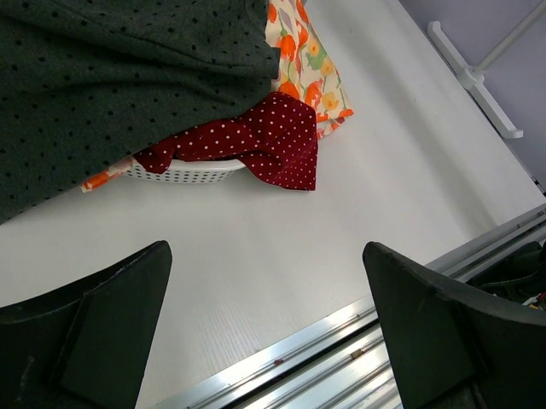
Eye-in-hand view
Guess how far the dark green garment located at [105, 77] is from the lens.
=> 286 millimetres.
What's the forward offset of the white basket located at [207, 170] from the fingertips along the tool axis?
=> About 186 millimetres, forward only.
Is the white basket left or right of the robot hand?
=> Left.
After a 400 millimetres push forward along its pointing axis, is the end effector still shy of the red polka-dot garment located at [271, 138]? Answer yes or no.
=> no
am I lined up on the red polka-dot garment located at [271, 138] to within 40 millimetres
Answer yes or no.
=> no
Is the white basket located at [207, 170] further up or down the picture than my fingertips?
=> In the picture, the white basket located at [207, 170] appears further up.
